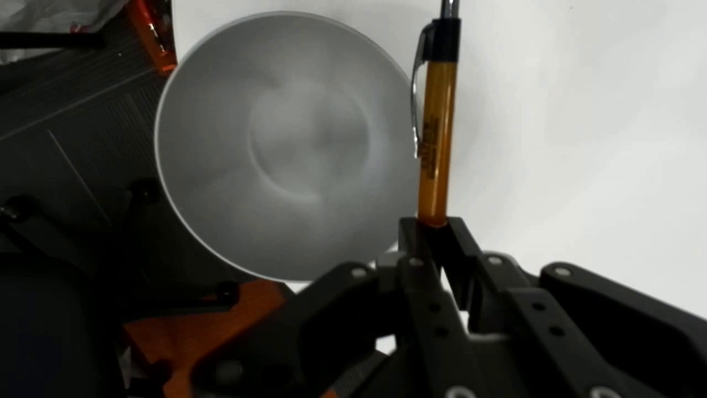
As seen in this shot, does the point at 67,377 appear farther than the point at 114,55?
No

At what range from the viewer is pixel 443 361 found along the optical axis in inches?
3.03

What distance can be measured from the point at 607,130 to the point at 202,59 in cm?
28.7

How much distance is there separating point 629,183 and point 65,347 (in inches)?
35.92

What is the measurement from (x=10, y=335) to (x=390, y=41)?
0.89m

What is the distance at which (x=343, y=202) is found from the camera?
30.9cm

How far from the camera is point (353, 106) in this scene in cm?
29.4

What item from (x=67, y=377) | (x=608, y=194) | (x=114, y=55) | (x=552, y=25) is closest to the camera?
(x=552, y=25)

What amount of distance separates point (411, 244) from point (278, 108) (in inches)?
7.38

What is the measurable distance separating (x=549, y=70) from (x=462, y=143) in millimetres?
78

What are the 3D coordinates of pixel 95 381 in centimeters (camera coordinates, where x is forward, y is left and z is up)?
(77.4, 49.9, -34.5)

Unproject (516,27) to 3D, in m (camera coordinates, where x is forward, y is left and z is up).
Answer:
(0.282, -0.111, 0.120)

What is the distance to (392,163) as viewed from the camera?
0.951 ft

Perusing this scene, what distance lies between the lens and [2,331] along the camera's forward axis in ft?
2.45

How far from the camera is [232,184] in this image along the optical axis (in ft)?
0.95

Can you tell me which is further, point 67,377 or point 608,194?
point 67,377

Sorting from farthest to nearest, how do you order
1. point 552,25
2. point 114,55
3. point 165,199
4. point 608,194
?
point 165,199 → point 114,55 → point 608,194 → point 552,25

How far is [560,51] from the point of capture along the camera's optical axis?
0.941 feet

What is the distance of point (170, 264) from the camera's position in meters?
1.20

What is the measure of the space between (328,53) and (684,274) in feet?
1.15

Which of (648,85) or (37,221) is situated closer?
(648,85)

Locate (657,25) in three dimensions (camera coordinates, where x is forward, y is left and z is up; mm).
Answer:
(279, -207, 121)

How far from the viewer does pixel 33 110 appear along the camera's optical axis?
3.439 ft
